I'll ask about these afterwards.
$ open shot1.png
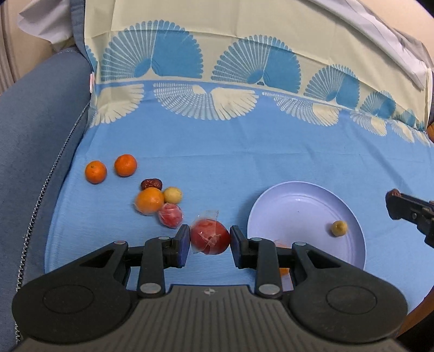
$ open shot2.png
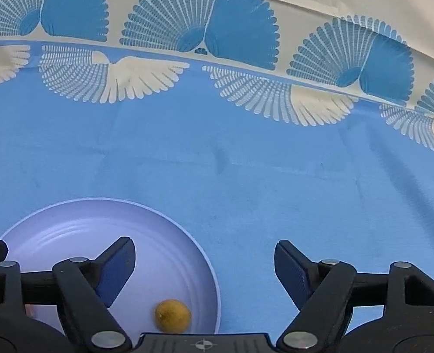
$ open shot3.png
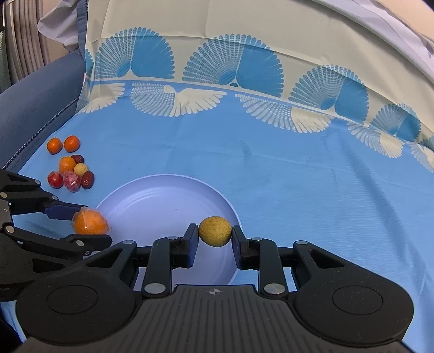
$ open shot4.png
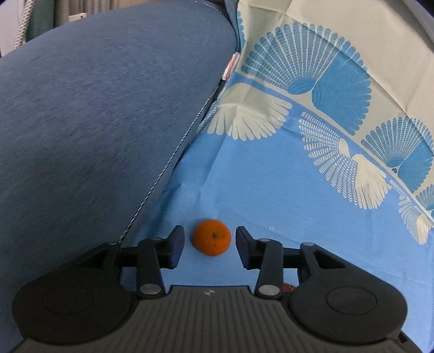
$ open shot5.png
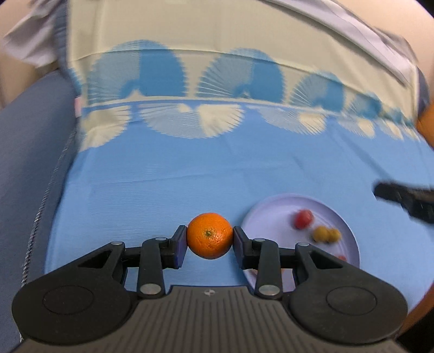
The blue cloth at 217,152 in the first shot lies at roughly 37.9 centimetres from the camera.
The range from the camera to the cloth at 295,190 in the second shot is 37.2 centimetres.
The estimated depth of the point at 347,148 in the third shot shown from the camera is 41.0 centimetres.
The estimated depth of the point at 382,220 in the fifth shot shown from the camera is 31.8 centimetres.
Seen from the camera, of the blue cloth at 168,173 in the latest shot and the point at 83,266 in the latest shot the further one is the blue cloth at 168,173 in the latest shot.
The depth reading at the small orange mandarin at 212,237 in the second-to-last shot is 19.2 centimetres.
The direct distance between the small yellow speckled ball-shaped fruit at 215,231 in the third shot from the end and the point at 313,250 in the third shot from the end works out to 7.2 centimetres.
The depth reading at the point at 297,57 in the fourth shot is 28.3 centimetres.
